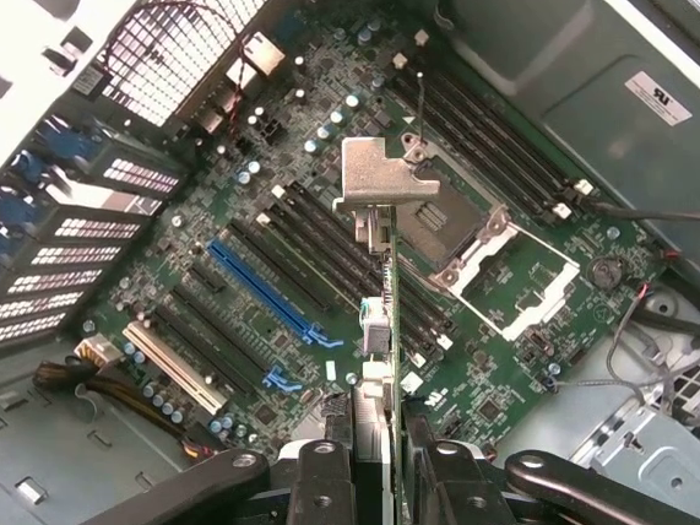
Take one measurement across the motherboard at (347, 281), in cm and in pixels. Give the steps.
Physical size ≈ 30.5 cm
Edges: (211, 431), (509, 106)
Size in the image = √((509 - 211)² + (431 - 106)²) = 441 px
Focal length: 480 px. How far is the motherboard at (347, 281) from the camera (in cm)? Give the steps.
Distance = focal length × physical size / size in the image = 480 × 30.5 / 441 = 33.2 cm
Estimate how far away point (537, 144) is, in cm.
32.4
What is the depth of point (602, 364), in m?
0.337
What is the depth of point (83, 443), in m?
0.279
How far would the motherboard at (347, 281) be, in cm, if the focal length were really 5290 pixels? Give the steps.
Distance = focal length × physical size / size in the image = 5290 × 30.5 / 441 = 365.9 cm
